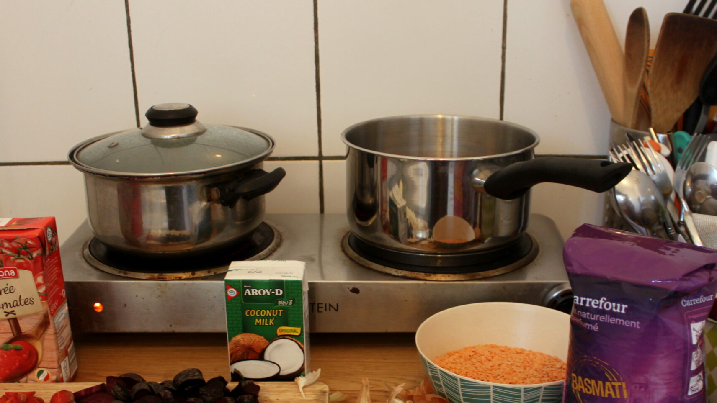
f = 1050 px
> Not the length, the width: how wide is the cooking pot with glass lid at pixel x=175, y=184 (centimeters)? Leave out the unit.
19.1
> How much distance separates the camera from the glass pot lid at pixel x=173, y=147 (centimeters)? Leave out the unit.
103.9
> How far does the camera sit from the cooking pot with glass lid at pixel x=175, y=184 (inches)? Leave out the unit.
39.4
